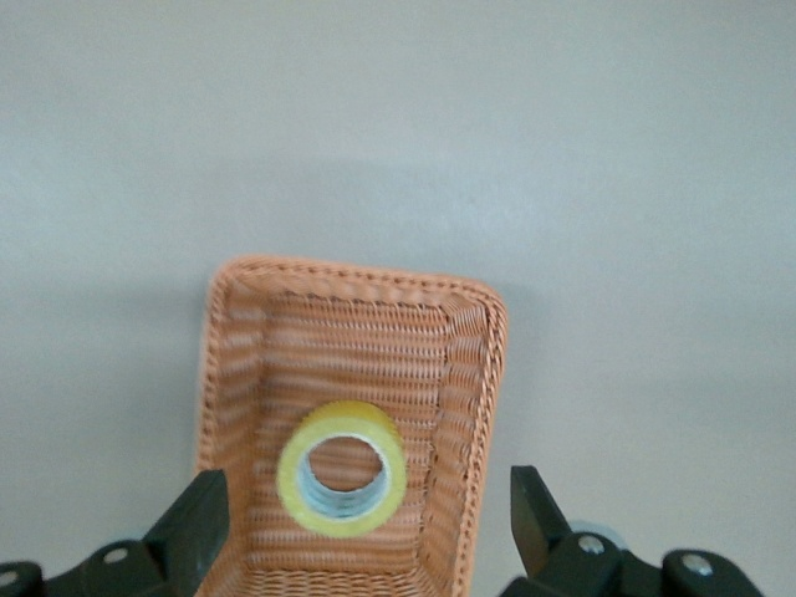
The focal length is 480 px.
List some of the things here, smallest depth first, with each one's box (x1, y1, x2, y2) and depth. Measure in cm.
yellow tape roll: [276, 400, 407, 537]; 42.2 cm
brown wicker basket: [197, 256, 506, 597]; 44.3 cm

